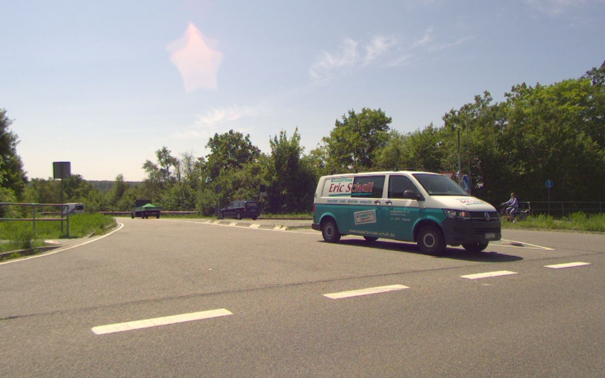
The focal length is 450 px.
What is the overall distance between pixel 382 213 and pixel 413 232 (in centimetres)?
95

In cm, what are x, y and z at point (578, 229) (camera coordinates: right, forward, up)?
(1052, 1863, -149)

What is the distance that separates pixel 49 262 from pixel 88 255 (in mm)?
945

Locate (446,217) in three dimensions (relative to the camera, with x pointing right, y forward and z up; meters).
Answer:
(3.08, 10.22, -0.59)

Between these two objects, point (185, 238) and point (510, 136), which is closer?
point (185, 238)

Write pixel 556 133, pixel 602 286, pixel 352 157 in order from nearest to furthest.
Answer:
pixel 602 286 < pixel 556 133 < pixel 352 157

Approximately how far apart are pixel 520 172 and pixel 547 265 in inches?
1184

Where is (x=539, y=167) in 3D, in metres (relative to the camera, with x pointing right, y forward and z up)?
(17.64, 35.97, 1.55)

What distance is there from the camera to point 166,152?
68.0 metres

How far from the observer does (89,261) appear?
8303 mm

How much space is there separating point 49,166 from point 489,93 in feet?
127

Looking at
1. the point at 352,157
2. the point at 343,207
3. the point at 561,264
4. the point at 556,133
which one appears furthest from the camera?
the point at 352,157

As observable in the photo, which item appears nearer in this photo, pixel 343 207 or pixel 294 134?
pixel 343 207

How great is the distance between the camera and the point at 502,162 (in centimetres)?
3550

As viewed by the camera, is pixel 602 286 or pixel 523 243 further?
pixel 523 243

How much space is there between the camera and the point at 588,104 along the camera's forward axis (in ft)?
137

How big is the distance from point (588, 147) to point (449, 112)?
40.1 feet

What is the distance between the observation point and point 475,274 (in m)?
7.92

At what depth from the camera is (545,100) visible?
1553 inches

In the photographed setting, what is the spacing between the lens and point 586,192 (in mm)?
37181

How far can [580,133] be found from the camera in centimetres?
3655

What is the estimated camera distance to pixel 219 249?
34.1ft

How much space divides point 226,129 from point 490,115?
3033cm
